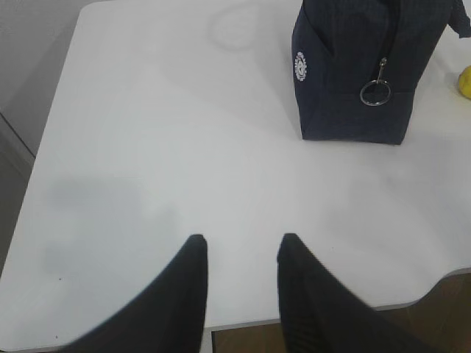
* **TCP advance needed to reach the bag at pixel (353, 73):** 280 millimetres.
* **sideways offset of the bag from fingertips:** 115 millimetres to the right.
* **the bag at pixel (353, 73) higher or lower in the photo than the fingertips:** Higher.
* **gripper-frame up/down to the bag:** 29 millimetres up.
